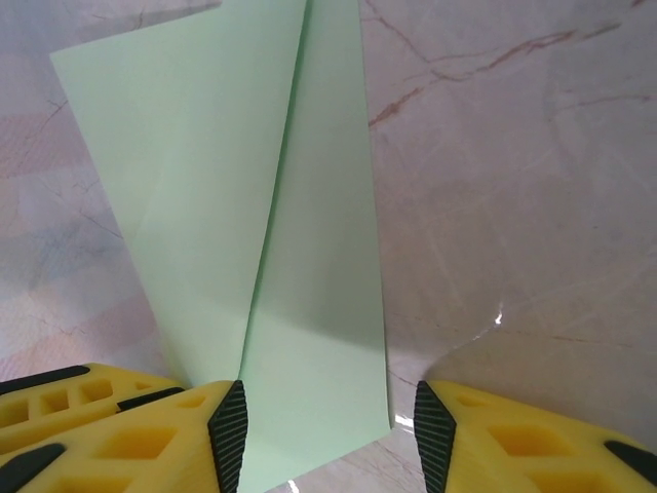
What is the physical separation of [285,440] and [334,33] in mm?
119

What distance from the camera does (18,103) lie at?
0.514 ft

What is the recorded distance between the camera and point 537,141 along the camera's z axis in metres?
0.062

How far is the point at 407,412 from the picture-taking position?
9.7 centimetres

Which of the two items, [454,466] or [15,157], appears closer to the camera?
[454,466]

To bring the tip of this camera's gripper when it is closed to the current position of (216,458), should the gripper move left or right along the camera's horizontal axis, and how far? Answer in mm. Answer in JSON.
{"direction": "left", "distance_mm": 21}

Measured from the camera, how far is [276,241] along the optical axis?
10.2cm

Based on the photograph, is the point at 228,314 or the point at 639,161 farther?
the point at 228,314

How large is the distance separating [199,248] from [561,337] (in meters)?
0.096

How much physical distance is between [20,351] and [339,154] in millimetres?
322

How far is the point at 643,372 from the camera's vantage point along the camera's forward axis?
65 mm

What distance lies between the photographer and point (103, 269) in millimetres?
165

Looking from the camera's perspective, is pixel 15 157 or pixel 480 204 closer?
pixel 480 204

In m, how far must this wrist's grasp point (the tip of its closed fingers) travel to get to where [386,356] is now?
0.016

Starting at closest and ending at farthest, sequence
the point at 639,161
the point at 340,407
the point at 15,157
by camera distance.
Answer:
1. the point at 639,161
2. the point at 340,407
3. the point at 15,157

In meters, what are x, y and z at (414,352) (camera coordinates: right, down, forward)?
(0.020, 0.023, 0.090)

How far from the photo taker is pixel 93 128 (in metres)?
0.132

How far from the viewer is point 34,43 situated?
5.30 inches

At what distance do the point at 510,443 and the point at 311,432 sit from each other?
2.66 inches

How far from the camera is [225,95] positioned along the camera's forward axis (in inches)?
3.73

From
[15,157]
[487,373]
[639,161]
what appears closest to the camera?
[639,161]

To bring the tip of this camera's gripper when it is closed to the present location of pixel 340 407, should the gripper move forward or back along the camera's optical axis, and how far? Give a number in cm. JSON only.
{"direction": "forward", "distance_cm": 1.8}

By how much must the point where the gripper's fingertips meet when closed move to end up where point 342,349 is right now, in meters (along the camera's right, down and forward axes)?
(0.003, -0.009, 0.009)

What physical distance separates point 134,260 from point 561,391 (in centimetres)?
13.6

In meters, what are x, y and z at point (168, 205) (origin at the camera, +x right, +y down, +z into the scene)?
(-0.047, -0.013, 0.123)

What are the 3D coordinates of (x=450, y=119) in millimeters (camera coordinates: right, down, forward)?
(21, -22, 68)

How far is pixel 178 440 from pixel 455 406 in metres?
0.049
